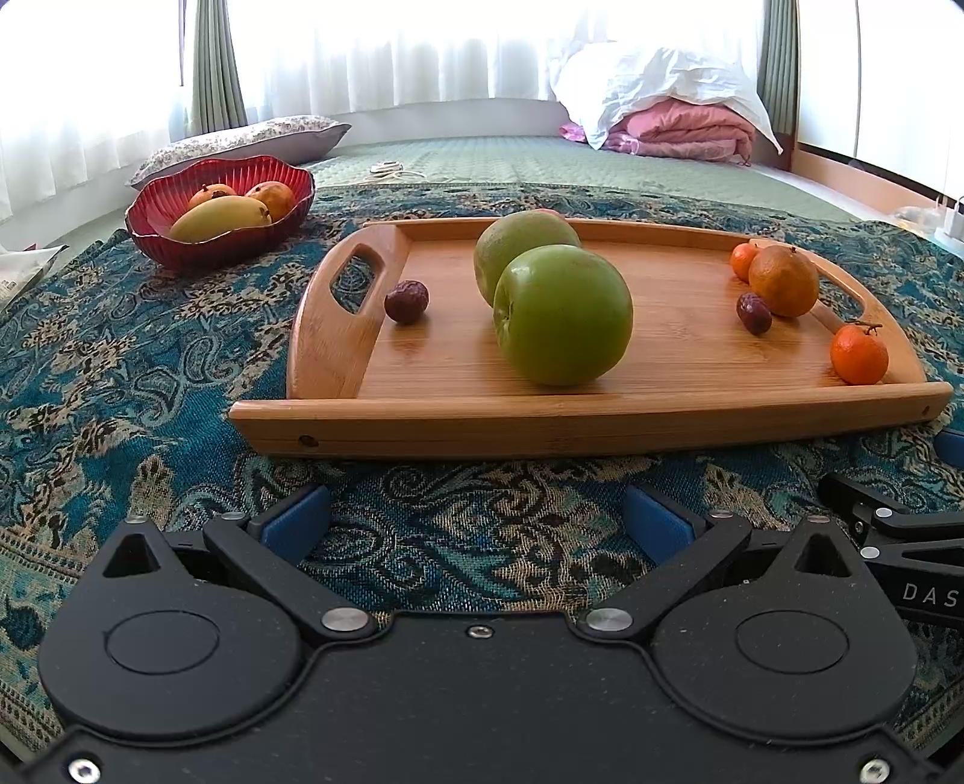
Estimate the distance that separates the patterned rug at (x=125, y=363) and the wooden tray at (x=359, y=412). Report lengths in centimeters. 21.8
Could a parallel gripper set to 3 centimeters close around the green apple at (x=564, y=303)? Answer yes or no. No
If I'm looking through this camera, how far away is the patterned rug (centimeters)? 23.7
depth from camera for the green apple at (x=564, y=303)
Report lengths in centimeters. 16.2
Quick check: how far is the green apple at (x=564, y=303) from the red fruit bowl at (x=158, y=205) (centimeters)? 48.4
